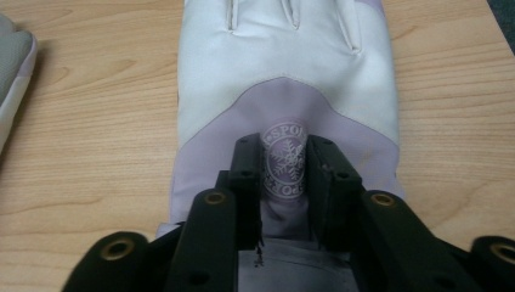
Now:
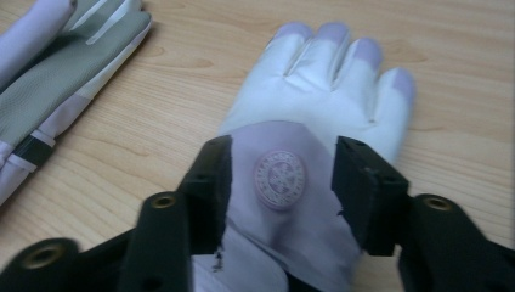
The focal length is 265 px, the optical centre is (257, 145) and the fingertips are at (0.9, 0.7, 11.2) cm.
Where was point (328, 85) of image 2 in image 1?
[289, 23]
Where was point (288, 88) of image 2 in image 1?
[242, 42]
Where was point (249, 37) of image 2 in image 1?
[165, 15]
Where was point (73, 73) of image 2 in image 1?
out of view
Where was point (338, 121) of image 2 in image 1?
[321, 59]
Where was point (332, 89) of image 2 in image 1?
[295, 26]
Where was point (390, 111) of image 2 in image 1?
[366, 29]
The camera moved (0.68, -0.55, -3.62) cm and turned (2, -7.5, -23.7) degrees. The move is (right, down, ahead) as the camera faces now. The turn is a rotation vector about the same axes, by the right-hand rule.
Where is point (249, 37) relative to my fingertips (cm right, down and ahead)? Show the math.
Match in image 1: (165, 15)
Lens distortion: small
With the camera's turn undone = (165, 15) rotated by (-2, 7.5, 23.7) degrees = (258, 11)
Shift in y = 11 − 37 = -26 px
Pixels from centre = 11 − 145 = -134 px
Depth = (focal length × move down − pixels from centre × move ahead) ÷ shift = (265 × (-0.55) − (-134) × (-3.62)) ÷ (-26) = (-145.75 − 485.08) ÷ (-26) = -630.83 ÷ (-26) = 24.3 cm
Right of the camera = (x − centre x) × depth ÷ focal length = (249 − 257) × 24.3 ÷ 265 = -0.7 cm
Down from the camera = (y − centre y) × depth ÷ focal length = (37 − 145) × 24.3 ÷ 265 = -9.9 cm
Offset = (right, down, depth) − fingertips = (-0.7, -9.9, 24.3) − (0.9, 0.7, 11.2) = (-1.6, -10.6, 13.1) cm
Between the fingers? no
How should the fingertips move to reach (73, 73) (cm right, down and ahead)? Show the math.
Match in image 1: out of view, so can't triangulate
Depth by eye ≈ 20.2 cm
Right of the camera ≈ -14.2 cm
Down from the camera ≈ -5.6 cm
Offset = (right, down, depth) − fingertips = (-14.2, -5.6, 20.2) − (0.9, 0.7, 11.2) = (-15.1, -6.3, 9.0) cm
Between the fingers? no
